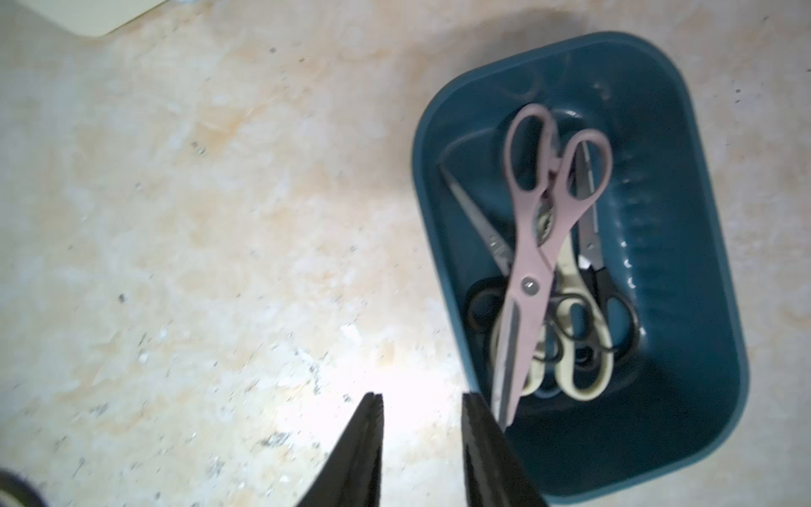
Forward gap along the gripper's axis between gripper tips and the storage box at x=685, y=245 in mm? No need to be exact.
102
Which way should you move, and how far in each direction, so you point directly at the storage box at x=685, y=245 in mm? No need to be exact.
right: 171, up: 8
